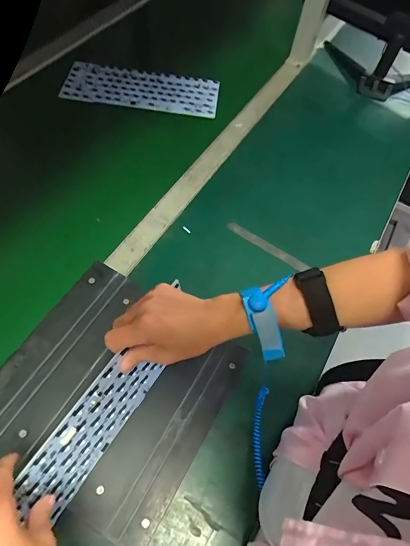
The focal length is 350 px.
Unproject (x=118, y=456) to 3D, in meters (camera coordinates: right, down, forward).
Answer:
(-0.096, 0.204, 0.390)

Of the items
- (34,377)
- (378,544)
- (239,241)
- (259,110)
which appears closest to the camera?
(378,544)

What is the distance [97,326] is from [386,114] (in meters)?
0.740

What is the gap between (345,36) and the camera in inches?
31.75

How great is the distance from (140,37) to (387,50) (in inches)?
29.59

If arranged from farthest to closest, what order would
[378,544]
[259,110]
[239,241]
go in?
[259,110]
[239,241]
[378,544]

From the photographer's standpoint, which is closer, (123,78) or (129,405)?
(129,405)

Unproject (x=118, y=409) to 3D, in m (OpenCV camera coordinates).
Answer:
(-0.091, 0.143, 0.367)

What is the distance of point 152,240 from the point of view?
544mm

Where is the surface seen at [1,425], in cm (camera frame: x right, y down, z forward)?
(-22.4, 16.8, 38.7)

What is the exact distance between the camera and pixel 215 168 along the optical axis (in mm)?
643

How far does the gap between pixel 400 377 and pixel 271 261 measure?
338 millimetres

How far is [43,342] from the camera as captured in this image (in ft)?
1.422

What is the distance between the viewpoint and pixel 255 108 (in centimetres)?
70.7

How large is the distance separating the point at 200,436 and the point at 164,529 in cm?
9.7

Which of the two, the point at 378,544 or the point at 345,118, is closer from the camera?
the point at 378,544

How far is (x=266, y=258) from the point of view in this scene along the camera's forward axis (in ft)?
1.800

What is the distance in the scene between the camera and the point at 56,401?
0.414 meters

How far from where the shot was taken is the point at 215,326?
30.9 centimetres

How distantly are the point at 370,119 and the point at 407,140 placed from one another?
0.311ft

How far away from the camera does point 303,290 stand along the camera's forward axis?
1.042 feet

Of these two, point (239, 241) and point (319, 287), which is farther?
point (239, 241)

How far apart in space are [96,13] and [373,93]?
74.4 cm
